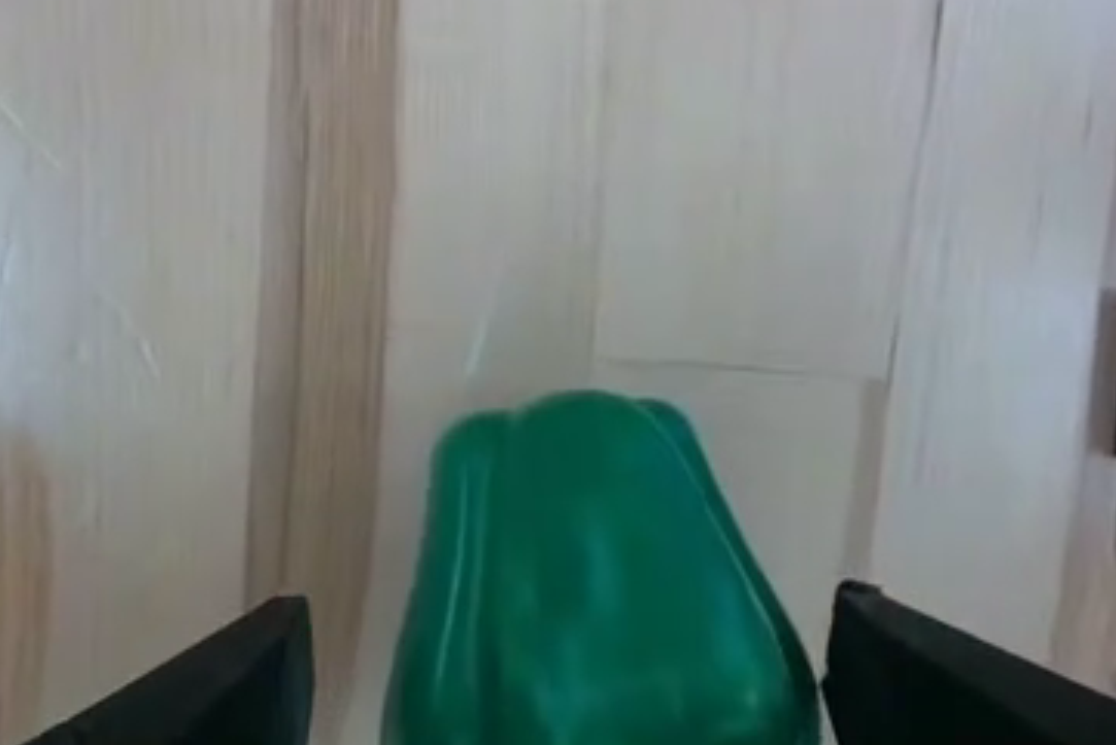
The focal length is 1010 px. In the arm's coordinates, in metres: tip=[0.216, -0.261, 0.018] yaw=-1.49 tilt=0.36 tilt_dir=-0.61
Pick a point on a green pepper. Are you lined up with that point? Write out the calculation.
Green pepper: at (598, 663)
Spot straight below the gripper: (563, 636)
Offset right in the picture ≈ -0.001 m
Offset up in the picture ≈ 0.001 m
Picture right, in the arm's axes = (cos(yaw), sin(yaw)) = (cos(-1.49), sin(-1.49)) = (0.081, -0.997)
Picture up, in the arm's axes = (-sin(yaw), cos(yaw)) = (0.997, 0.081)
Move = offset right * picture right + offset up * picture up = -0.001 * (0.081, -0.997) + 0.001 * (0.997, 0.081) = (0.001, 0.001) m
New position = tip + move = (0.216, -0.261) + (0.001, 0.001) = (0.217, -0.260) m
Length of the move = sqrt(0.001^2 + 0.001^2) = 0.001 m
Lined up (within 0.02 m)? 0.001 < 0.02, so yes
